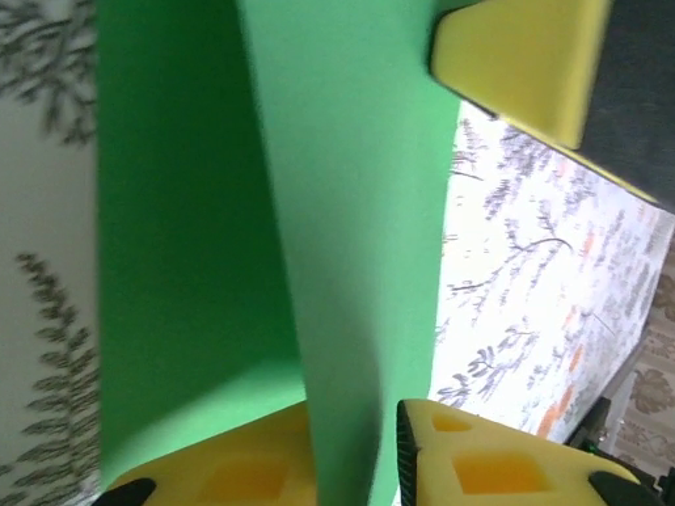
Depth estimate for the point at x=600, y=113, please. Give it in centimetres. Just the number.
9.7

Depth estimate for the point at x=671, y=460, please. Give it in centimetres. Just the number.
66.5

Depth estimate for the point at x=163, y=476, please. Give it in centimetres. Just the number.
6.7

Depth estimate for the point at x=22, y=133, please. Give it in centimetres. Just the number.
6.5

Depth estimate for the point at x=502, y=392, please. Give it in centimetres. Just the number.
24.8

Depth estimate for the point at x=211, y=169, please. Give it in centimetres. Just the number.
8.5

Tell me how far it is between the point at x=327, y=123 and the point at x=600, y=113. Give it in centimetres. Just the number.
5.4

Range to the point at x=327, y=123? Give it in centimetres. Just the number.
9.3

